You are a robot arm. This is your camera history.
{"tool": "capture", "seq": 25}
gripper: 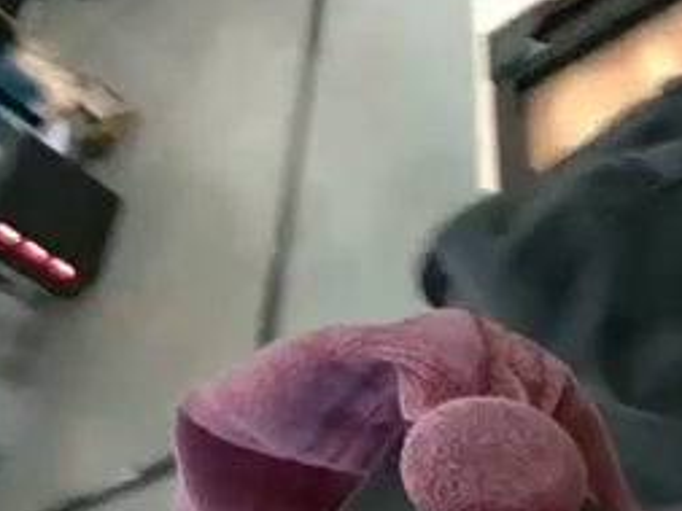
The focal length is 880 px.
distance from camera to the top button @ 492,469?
0.08m
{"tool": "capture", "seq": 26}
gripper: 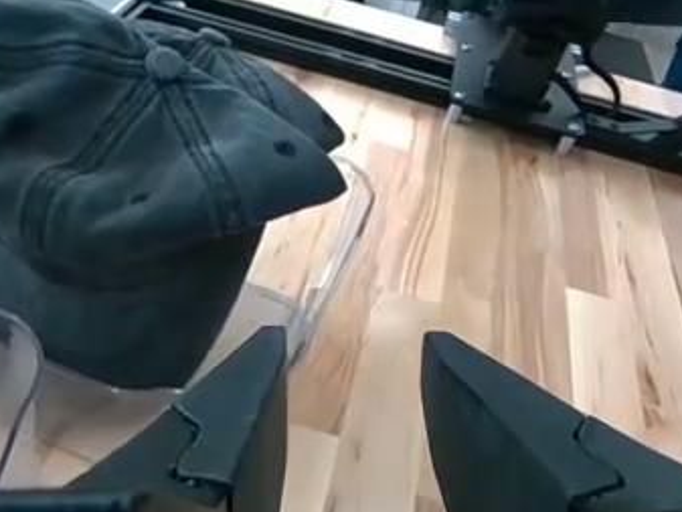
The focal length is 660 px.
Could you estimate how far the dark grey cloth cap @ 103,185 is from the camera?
0.26m
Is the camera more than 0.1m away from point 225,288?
yes
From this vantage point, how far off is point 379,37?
0.68m
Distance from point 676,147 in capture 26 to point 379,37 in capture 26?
0.31m
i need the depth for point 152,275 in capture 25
3.16m
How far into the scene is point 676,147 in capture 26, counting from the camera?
0.63m
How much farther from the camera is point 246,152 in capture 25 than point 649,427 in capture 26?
2.77m
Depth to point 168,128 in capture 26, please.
0.28m
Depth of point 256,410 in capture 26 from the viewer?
0.08m
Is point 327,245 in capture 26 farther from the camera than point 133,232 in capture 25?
no
